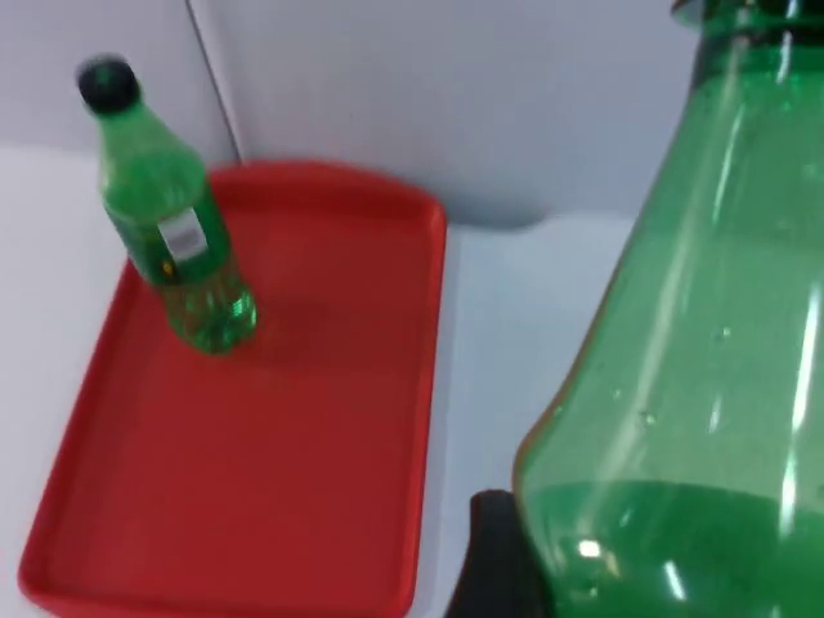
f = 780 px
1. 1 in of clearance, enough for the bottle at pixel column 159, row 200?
No
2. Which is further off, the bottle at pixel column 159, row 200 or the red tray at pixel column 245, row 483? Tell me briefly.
The more distant is the red tray.
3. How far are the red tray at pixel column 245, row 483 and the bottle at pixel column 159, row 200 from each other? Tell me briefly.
Approximately 8.1 in.
